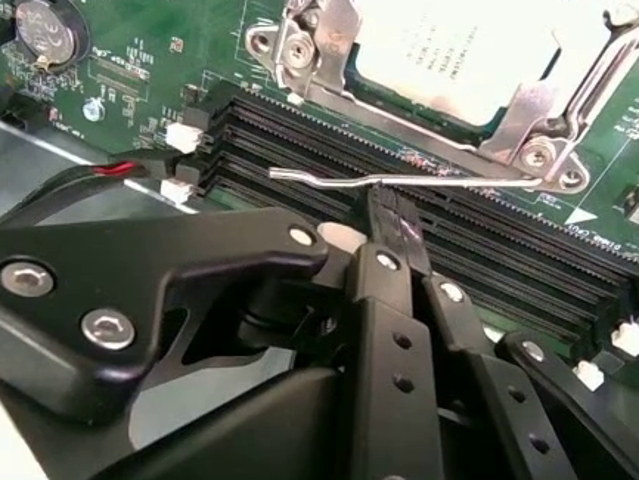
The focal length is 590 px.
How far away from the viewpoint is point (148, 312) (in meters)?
0.079

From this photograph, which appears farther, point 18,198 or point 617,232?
point 18,198

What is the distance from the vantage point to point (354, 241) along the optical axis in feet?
0.446

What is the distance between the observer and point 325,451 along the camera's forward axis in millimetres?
76

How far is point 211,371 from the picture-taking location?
16.1cm

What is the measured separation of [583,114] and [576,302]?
64 millimetres

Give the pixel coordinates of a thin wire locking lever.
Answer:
(331, 183)

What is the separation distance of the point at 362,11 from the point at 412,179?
0.050m

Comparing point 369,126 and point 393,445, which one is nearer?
point 393,445

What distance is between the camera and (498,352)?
117 millimetres

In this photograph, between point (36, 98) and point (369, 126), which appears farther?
point (36, 98)

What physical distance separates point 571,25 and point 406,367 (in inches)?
3.60

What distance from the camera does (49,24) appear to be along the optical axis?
0.178 meters

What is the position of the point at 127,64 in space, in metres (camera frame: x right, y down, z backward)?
(-0.060, -0.055, -0.185)

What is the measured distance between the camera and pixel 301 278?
0.369ft

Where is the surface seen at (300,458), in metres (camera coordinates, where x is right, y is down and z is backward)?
(-0.002, 0.028, -0.073)

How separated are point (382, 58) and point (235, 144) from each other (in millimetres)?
57

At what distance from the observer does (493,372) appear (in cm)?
9.6
